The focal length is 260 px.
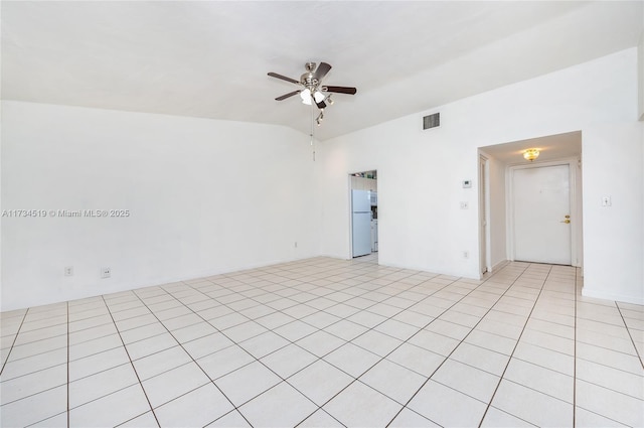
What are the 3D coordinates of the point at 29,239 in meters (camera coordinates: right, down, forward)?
(-3.88, 0.33, 3.45)

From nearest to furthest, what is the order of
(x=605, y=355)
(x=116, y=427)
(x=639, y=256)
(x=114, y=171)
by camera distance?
(x=116, y=427) → (x=605, y=355) → (x=639, y=256) → (x=114, y=171)

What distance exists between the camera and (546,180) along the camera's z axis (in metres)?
5.29

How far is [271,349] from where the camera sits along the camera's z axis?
7.29 feet

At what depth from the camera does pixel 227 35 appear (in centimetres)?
268

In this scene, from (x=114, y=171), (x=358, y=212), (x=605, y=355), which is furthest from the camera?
(x=358, y=212)

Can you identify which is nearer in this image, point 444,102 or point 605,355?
point 605,355

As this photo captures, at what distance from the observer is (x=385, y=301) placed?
331cm

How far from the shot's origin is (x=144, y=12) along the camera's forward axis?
2.30 m

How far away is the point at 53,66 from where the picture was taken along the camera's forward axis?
9.52ft

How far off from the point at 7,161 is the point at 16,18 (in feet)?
6.62

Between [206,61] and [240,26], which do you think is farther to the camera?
[206,61]

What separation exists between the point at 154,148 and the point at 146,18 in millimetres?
2362

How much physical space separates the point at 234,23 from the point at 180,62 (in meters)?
0.99

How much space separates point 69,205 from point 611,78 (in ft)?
23.7

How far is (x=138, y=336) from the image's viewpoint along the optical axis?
2531 mm

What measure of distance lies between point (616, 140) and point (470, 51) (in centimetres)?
204

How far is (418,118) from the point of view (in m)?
4.77

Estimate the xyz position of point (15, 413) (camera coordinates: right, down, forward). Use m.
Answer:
(-1.87, 1.21, 1.58)

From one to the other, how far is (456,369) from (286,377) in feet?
4.10

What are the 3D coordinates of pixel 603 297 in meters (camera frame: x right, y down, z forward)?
(3.50, 1.04, 3.23)

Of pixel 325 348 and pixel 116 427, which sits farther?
pixel 325 348

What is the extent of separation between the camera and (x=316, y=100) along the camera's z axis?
323 centimetres
